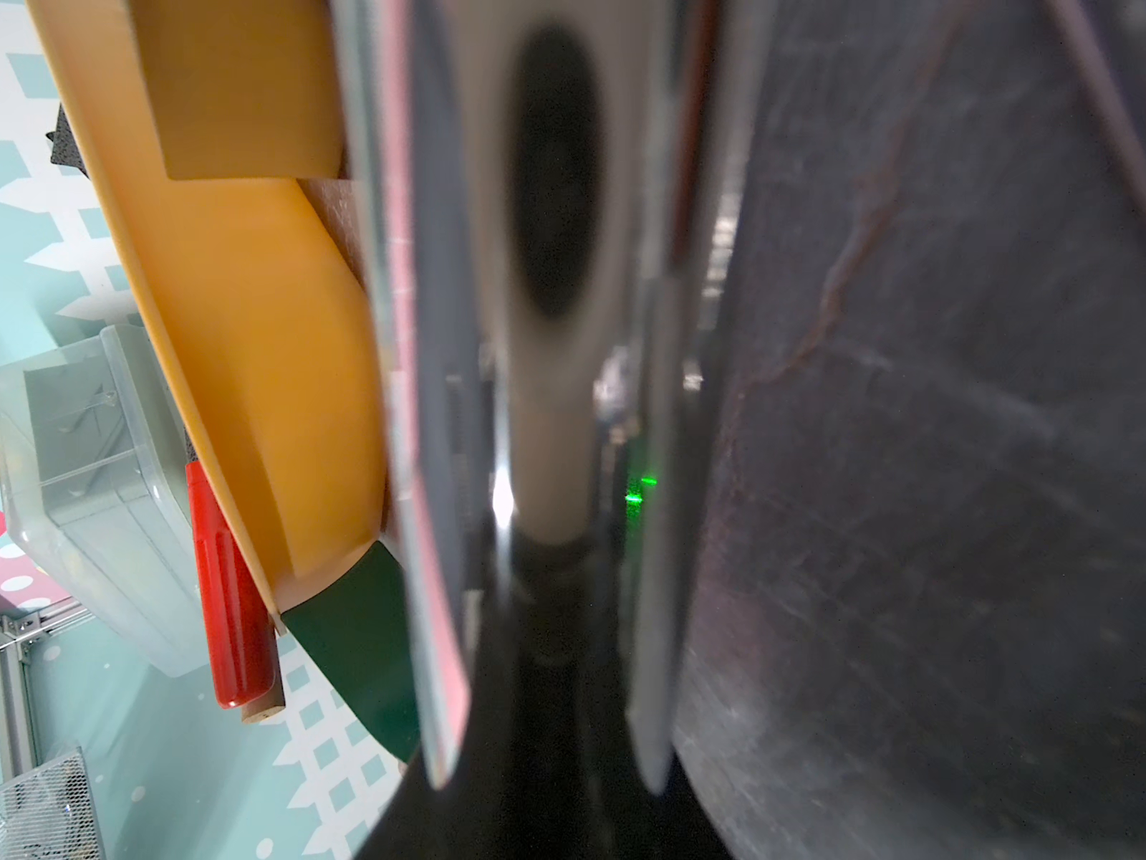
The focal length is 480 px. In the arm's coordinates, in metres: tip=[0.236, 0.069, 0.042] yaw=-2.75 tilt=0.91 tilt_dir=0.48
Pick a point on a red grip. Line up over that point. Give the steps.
Red grip: pixel (242, 643)
Going straight down, the gripper lands at: (655, 600)
Error right in the image ≈ -0.156 m
Error up in the image ≈ -0.110 m
Image right, in the arm's axes = (cos(yaw), sin(yaw)) = (cos(-2.75), sin(-2.75)) = (-0.924, -0.382)
Image up, in the arm's axes = (-sin(yaw), cos(yaw)) = (0.382, -0.924)
Move = error right × image right + error up × image up = -0.156 × (-0.924, -0.382) + (-0.110) × (0.382, -0.924) = (0.102, 0.161) m
Target = tip + move = (0.236, 0.069) + (0.102, 0.161) = (0.338, 0.230) m
Length of the move = √(0.102² + 0.161²) = 0.191 m
Already lined up (within 0.02 m)? 0.191 ≥ 0.02, so no
